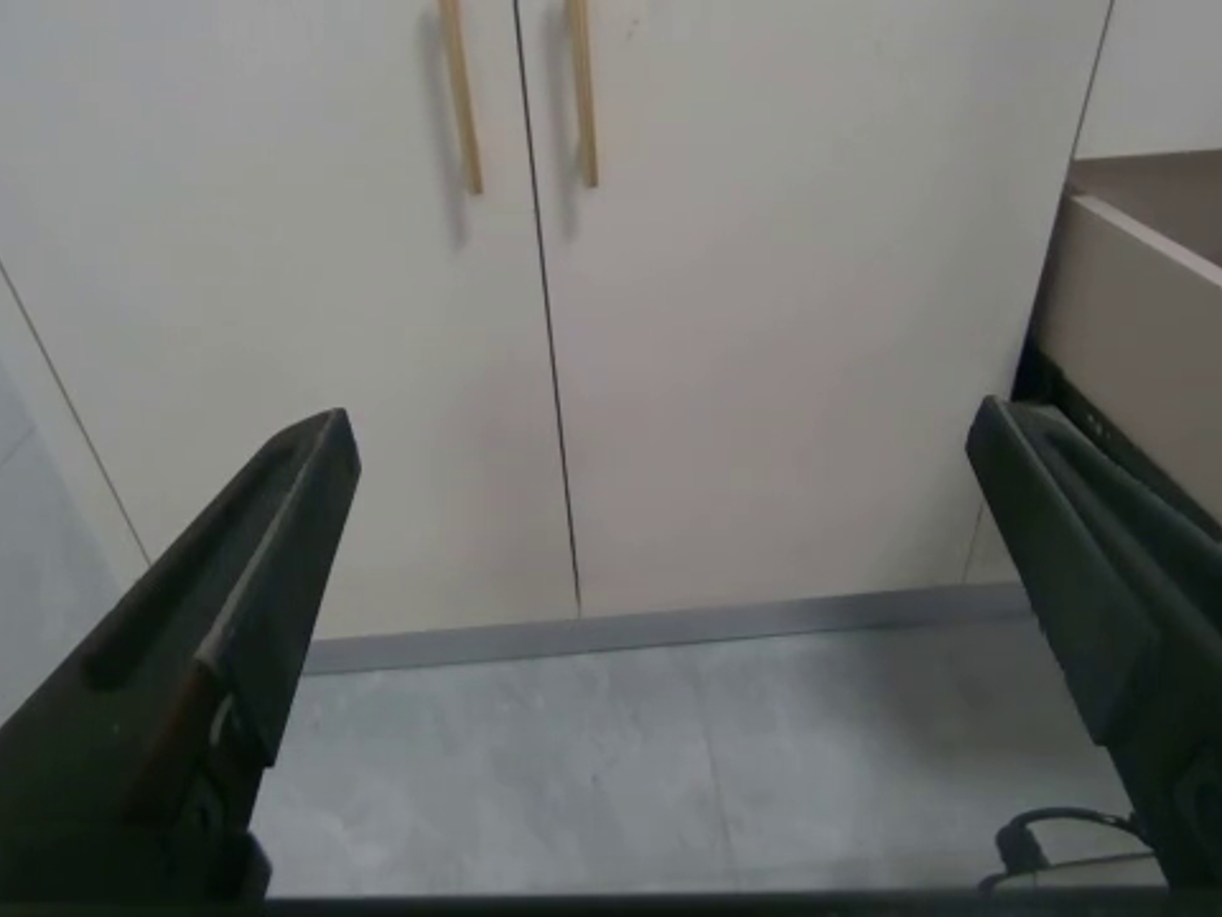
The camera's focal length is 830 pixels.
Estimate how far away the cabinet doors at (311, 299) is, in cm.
63.6
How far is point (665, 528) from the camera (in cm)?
82.1
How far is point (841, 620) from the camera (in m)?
0.982
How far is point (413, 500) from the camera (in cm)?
76.9
